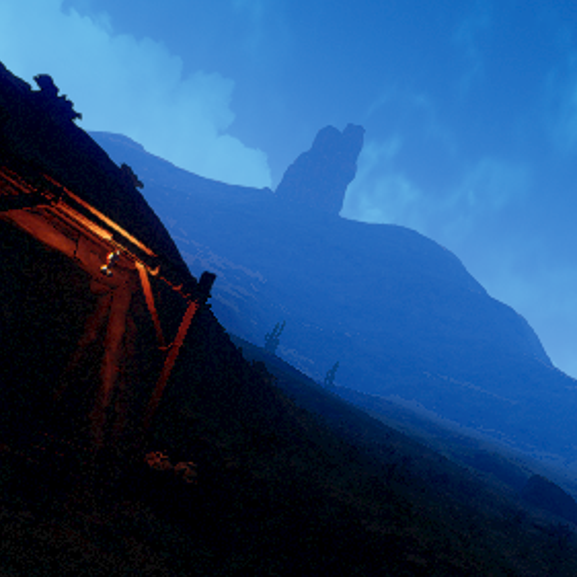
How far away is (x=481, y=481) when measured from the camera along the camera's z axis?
157 feet

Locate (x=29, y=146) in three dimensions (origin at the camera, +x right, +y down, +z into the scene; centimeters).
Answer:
(-539, -283, 1469)

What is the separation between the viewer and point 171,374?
1291 centimetres

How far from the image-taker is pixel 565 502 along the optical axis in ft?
168

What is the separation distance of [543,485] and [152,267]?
49265 millimetres

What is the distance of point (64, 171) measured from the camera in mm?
15838

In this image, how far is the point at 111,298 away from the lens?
47.6 ft

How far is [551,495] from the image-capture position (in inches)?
2025

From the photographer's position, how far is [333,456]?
60.8 ft

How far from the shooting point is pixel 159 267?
12332 millimetres

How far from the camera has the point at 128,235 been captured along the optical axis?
1215cm

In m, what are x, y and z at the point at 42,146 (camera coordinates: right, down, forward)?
(-5.42, -2.99, 15.51)

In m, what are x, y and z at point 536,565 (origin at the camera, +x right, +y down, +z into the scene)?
(8.11, 9.08, 20.02)
